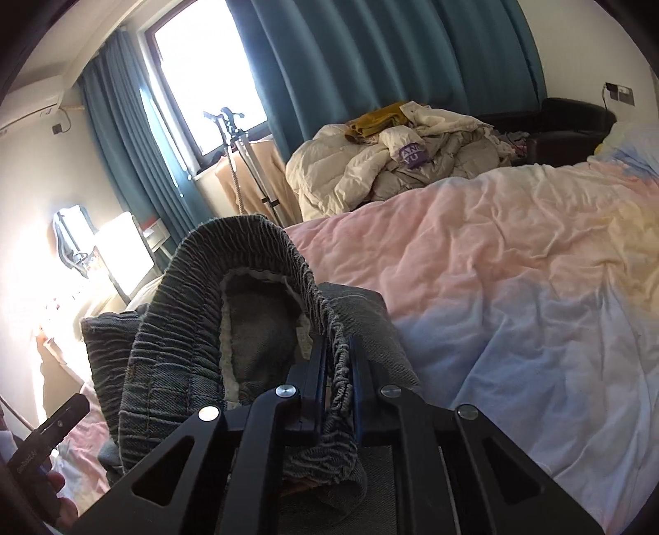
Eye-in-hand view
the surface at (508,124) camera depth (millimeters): 987
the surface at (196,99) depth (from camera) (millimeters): 1169
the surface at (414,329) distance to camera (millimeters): 240
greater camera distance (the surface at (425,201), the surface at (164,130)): surface at (164,130)
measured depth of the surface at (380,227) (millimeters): 389
